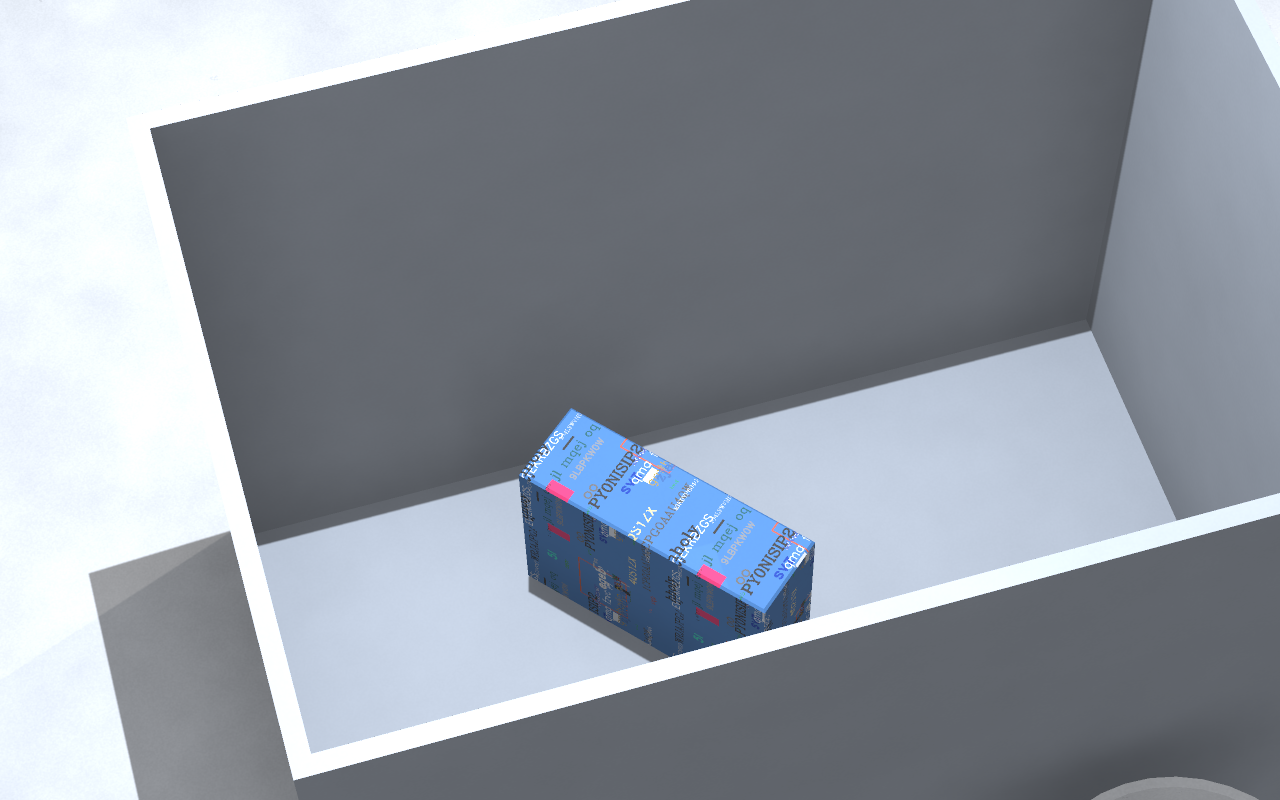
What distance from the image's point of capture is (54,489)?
97.9 centimetres

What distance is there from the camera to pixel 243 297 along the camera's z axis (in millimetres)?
856

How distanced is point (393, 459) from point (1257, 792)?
0.29m

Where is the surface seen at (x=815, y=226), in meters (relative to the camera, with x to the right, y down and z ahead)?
(0.054, -0.053, 0.911)

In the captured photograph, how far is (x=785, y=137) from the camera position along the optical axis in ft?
2.85

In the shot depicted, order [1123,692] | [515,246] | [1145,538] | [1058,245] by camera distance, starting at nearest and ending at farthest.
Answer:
[1145,538] < [1123,692] < [515,246] < [1058,245]

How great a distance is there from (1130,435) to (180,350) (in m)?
0.32

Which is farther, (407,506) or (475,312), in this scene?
(407,506)

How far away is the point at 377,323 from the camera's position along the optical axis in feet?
2.91

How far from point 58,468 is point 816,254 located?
26.4 centimetres

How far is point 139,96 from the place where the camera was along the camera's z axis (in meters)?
1.07

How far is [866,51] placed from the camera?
2.771 feet

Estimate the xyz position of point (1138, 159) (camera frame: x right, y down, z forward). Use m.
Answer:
(0.153, -0.074, 0.911)

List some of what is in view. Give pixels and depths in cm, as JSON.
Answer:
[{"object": "box", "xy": [656, 544], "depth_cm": 88.7}]

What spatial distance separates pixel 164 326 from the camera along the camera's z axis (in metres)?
1.01

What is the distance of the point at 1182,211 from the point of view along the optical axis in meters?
0.88

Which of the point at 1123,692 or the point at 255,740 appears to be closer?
the point at 1123,692

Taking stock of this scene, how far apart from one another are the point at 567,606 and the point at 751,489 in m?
0.07
